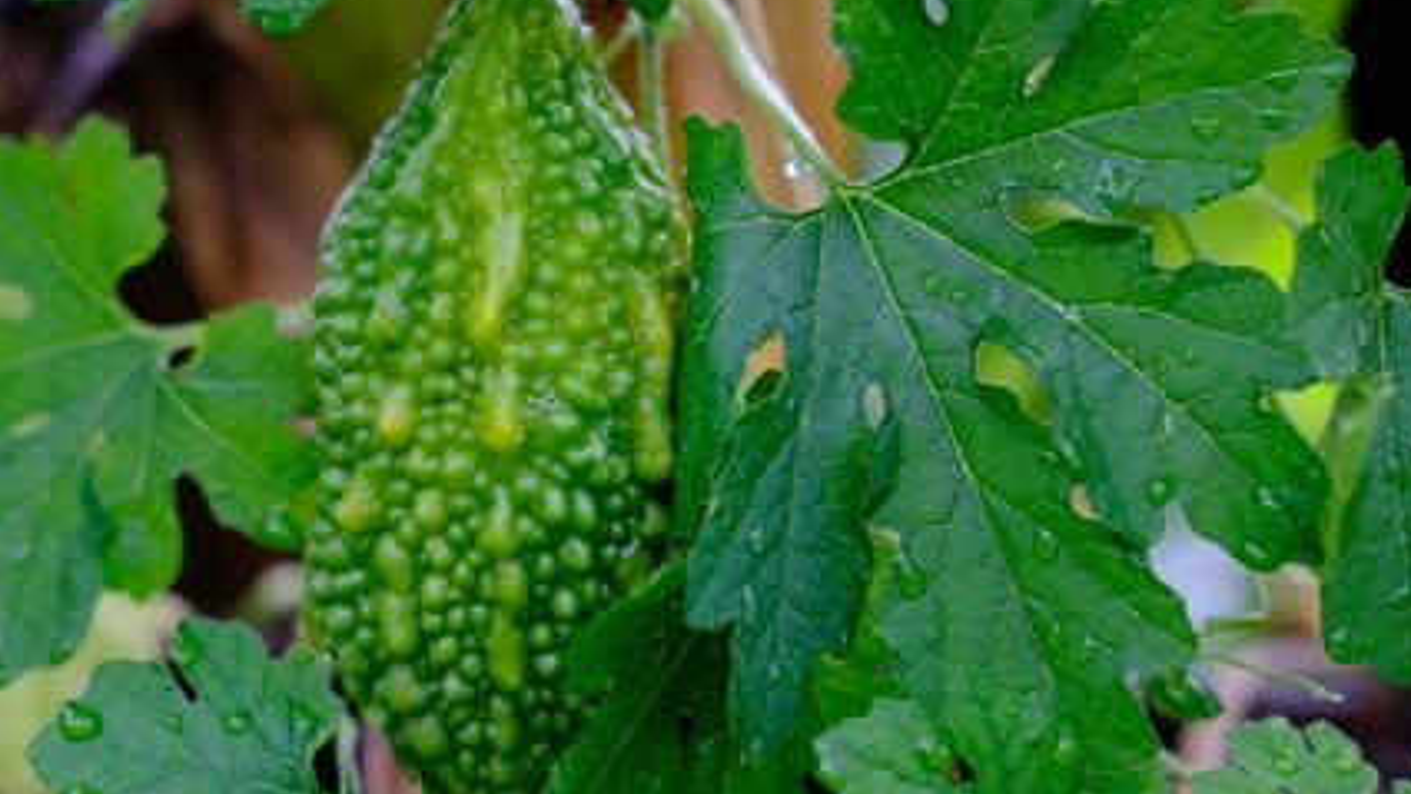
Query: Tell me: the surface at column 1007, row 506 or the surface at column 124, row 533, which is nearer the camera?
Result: the surface at column 1007, row 506
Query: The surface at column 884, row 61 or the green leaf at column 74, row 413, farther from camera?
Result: the green leaf at column 74, row 413
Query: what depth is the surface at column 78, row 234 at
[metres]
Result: 0.537 metres
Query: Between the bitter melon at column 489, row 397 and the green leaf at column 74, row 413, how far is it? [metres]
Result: 0.084 metres
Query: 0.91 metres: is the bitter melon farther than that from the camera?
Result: nope
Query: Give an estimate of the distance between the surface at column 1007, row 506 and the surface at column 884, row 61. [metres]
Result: 0.063 metres
